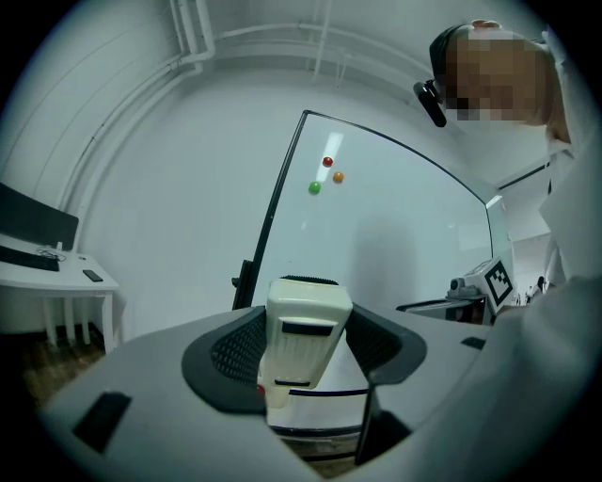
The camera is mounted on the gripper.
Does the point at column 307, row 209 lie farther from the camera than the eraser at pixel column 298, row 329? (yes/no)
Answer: Yes
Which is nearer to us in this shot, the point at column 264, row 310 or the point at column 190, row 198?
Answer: The point at column 264, row 310
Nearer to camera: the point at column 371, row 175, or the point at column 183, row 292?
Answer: The point at column 183, row 292
